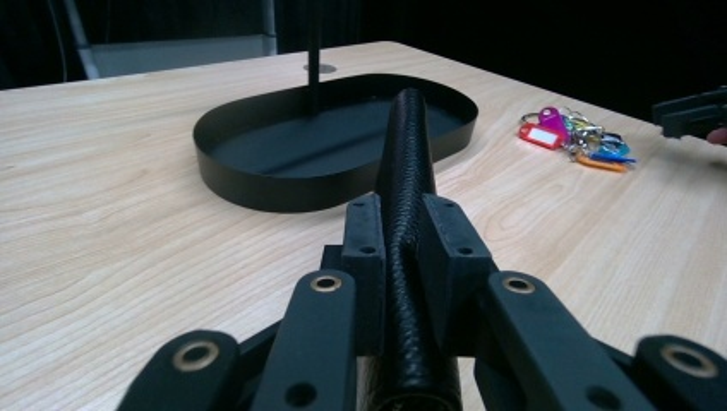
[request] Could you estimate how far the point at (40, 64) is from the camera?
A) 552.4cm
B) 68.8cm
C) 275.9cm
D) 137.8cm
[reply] D
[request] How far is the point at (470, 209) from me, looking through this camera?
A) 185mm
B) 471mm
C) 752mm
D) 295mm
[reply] D
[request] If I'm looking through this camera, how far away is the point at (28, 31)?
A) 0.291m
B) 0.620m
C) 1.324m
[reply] C
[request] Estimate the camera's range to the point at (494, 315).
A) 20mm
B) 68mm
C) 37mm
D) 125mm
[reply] B
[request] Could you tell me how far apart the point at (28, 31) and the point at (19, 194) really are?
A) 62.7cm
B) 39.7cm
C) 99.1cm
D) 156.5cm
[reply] D
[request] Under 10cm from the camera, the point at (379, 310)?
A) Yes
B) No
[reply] A
